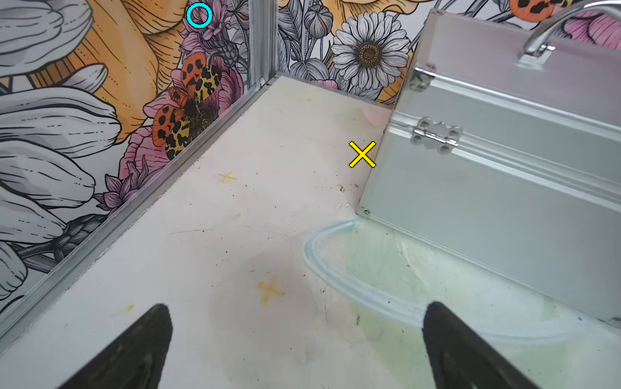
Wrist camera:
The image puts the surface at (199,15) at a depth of 32 centimetres.
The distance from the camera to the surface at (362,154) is 36 centimetres.
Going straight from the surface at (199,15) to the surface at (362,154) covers 28 centimetres.
